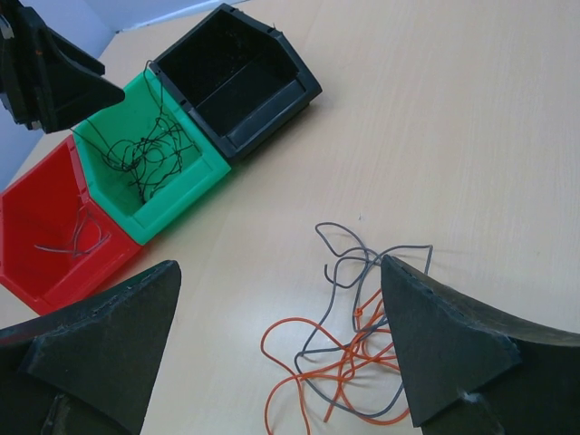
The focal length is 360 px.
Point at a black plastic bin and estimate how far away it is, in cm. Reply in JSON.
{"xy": [234, 72], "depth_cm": 47.2}
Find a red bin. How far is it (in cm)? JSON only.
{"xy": [63, 245], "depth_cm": 44.9}
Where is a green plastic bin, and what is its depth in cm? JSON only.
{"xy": [130, 121], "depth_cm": 43.7}
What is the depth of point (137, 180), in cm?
44.5
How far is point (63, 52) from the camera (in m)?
0.31
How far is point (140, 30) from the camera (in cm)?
70.1
